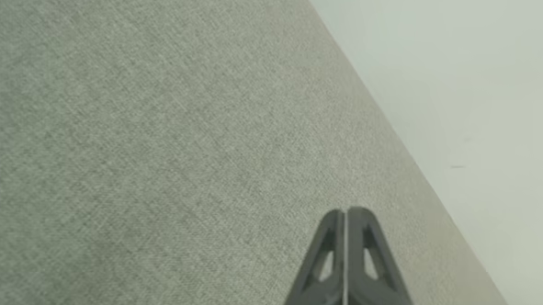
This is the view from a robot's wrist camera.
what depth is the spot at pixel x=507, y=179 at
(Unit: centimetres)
60.7
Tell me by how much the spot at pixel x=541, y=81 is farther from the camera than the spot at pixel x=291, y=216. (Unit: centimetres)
29.1
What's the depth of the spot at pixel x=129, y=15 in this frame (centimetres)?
23.3
